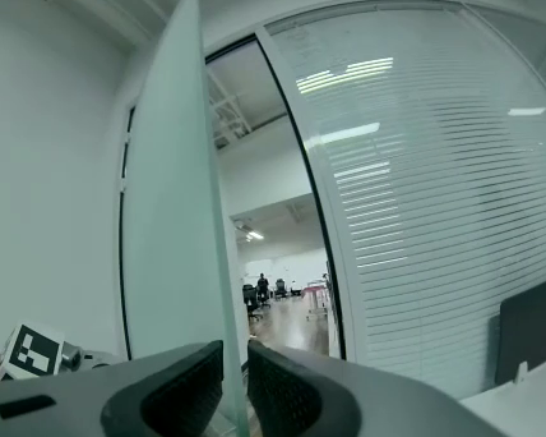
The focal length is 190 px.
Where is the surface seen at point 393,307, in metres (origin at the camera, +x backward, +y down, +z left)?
(-0.441, 0.215, -0.320)

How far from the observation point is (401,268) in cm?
46.0

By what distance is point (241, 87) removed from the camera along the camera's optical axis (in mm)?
2348

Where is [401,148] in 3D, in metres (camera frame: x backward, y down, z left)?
(-0.533, -0.209, -0.382)

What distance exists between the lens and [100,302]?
2.328ft

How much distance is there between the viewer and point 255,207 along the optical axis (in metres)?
2.886

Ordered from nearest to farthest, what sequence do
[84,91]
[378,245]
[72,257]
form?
[378,245], [72,257], [84,91]

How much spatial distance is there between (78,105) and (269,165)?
2.446 metres

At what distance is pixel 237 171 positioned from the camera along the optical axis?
309.9cm

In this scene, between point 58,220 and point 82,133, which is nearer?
point 58,220

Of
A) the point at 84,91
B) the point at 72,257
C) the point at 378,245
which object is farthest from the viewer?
the point at 84,91

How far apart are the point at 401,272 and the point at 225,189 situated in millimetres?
2937

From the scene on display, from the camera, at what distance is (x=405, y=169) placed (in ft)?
1.698

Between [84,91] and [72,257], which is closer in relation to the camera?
[72,257]

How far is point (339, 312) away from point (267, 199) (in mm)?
2463

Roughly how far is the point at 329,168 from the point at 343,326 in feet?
1.430

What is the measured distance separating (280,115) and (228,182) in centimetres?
138.1

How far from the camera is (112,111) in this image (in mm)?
1126

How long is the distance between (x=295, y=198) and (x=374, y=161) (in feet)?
7.284

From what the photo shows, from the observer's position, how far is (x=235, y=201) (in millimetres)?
3008

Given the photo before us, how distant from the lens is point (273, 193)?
284.9 centimetres

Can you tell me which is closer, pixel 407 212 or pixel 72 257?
pixel 407 212

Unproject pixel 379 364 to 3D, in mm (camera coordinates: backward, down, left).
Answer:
(-407, 368, -301)
